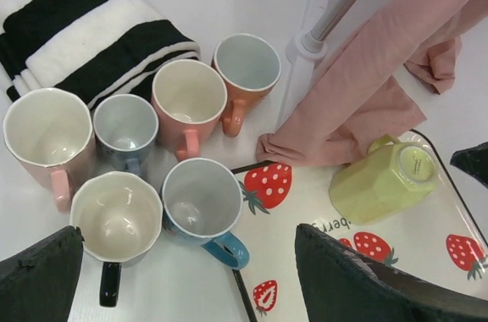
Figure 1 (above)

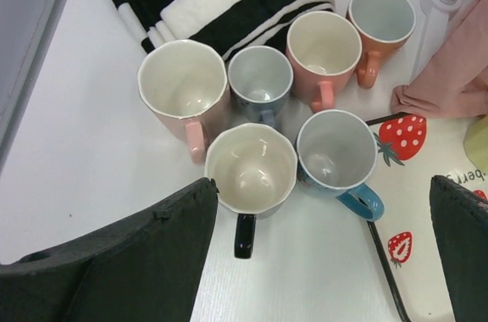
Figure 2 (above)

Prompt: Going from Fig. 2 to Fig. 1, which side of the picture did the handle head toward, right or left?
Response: Left

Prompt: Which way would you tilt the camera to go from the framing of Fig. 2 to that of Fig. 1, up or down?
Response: Up

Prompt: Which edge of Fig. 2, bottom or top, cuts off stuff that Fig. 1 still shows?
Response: Top

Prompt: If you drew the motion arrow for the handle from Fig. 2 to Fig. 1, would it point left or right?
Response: Left

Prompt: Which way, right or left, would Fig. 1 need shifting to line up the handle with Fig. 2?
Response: Right

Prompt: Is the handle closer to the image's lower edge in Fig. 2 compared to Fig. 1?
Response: No

